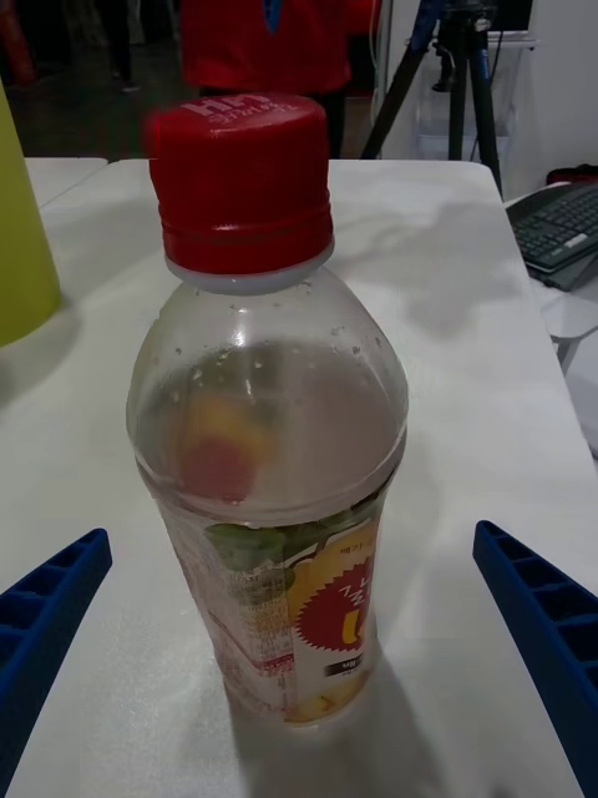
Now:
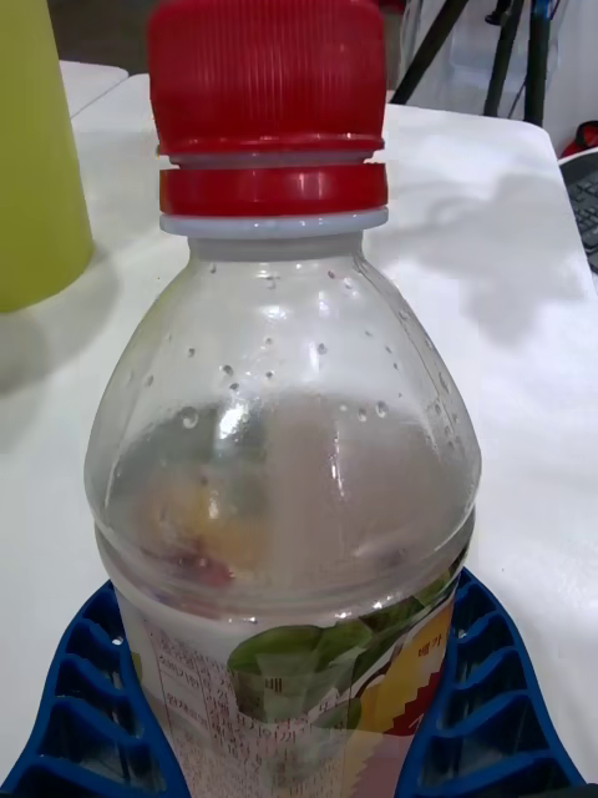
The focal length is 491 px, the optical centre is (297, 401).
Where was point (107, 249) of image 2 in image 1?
[73, 299]
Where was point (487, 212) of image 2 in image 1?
[429, 236]
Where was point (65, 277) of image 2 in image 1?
[32, 321]
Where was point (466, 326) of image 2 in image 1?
[405, 329]
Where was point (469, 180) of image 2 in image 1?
[413, 212]
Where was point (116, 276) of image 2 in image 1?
[80, 317]
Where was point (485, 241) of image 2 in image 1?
[426, 259]
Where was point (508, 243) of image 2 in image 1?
[448, 259]
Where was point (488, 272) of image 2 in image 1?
[428, 284]
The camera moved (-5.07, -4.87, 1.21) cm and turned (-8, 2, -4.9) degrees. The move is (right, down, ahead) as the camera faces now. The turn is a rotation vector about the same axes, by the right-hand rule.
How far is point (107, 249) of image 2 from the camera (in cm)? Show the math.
Match in image 1: (73, 299)
Lens distortion: small
Without the rotation = (73, 299) rotated by (8, -2, 4.9) degrees = (55, 201)
Parallax in x = 55 − 107 = -52 px
Pixels from centre = 55 − 297 = -242 px
Depth = (focal length × move right − pixels from centre × move ahead) ÷ parallax = (491 × (-5.07) − (-242) × 1.21) ÷ (-52) = (-2489.37 − (-292.82)) ÷ (-52) = -2196.55 ÷ (-52) = 42.2 cm
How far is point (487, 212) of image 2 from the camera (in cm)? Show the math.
Match in image 1: (429, 236)
Lens distortion: small
Without the rotation = (429, 236) rotated by (8, -2, 4.9) degrees = (435, 170)
Parallax in x = 435 − 487 = -52 px
Pixels from centre = 435 − 297 = 138 px
Depth = (focal length × move right − pixels from centre × move ahead) ÷ parallax = (491 × (-5.07) − 138 × 1.21) ÷ (-52) = (-2489.37 − 166.98) ÷ (-52) = -2656.35 ÷ (-52) = 51.1 cm
